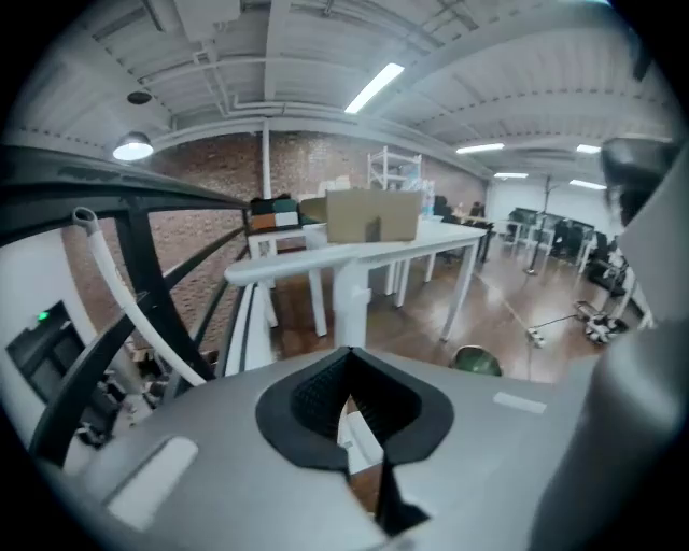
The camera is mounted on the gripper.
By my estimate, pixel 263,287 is 3 feet from the camera.
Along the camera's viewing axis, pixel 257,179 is 7 feet out.
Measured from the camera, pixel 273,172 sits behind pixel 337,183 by 3 feet.
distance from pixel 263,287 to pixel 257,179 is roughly 8 feet
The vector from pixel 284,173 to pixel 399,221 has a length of 9 feet.
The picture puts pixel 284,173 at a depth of 8 feet.
